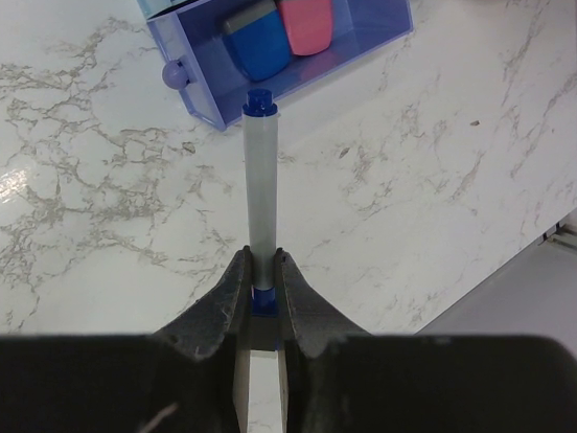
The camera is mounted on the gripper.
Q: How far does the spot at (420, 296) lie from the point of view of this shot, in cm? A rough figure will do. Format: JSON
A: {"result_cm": 52}
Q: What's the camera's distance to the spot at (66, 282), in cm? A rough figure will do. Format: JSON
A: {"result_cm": 31}
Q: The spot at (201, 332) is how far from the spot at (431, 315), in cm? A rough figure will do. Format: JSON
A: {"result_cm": 51}
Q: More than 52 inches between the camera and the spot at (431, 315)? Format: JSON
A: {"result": false}
